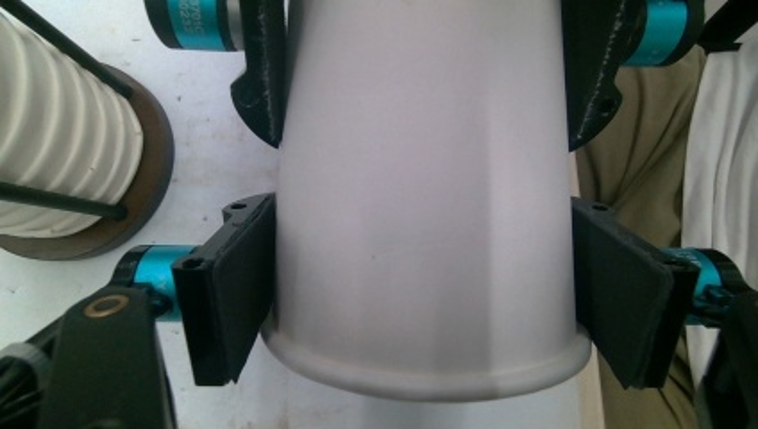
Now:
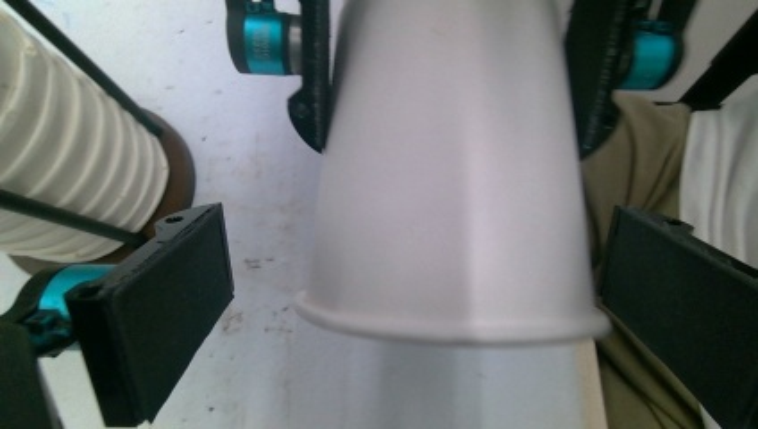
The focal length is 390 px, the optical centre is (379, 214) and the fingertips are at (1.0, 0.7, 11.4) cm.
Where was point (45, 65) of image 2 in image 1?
out of view
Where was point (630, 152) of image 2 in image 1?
[638, 100]
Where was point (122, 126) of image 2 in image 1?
[83, 89]
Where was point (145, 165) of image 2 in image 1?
[116, 131]
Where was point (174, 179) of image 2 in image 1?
[150, 145]
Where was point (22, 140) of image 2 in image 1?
out of view
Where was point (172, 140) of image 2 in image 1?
[144, 101]
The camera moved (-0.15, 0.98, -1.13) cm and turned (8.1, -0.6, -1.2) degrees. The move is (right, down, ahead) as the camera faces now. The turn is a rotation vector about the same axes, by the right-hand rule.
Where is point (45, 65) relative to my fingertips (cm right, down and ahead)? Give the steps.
Match in image 1: out of view, so can't triangulate
Depth ~ 14.6 cm
Right of the camera ~ -12.6 cm
Down from the camera ~ -5.7 cm
From the fingertips = (right, down, depth) - fingertips = (-12.6, -5.7, 14.6) - (1.0, 0.7, 11.4) = (-13.6, -6.4, 3.2) cm
Between the fingers? no
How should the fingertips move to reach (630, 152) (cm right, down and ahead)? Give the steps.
Match in image 1: (638, 100)
Lens distortion: small
Without the rotation = (638, 100) rotated by (-8.1, 0.6, 1.2) degrees = (638, 163)
Disparity in y = 163 - 152 = 11 px
Pixels from centre = 163 - 214 = -51 px
Depth = (focal length * move down - pixels from centre * move ahead) / disparity = (390 * 0.98 - (-51) * (-1.13)) / 11 = (382.2 - 57.63) / 11 = 324.57 / 11 = 29.5 cm
Right of the camera ~ 19.2 cm
Down from the camera ~ -4.7 cm
From the fingertips = (right, down, depth) - fingertips = (19.2, -4.7, 29.5) - (1.0, 0.7, 11.4) = (18.2, -5.4, 18.1) cm
Between the fingers? no
